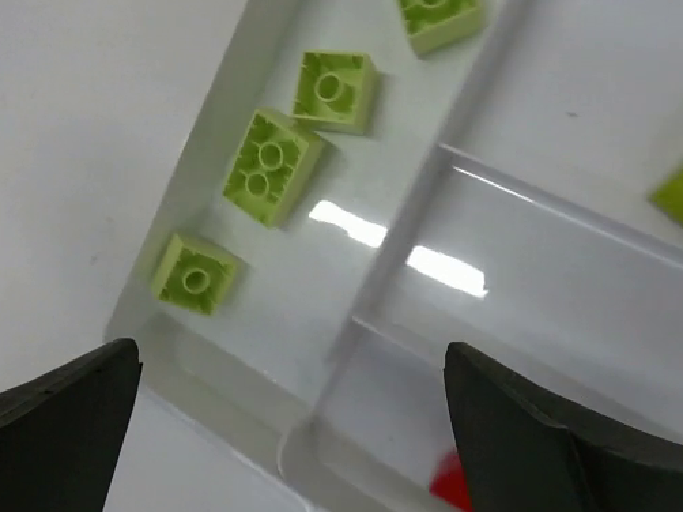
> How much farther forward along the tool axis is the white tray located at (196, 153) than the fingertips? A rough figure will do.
129 millimeters
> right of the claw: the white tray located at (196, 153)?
no
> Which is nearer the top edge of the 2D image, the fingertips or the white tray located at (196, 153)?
the white tray located at (196, 153)
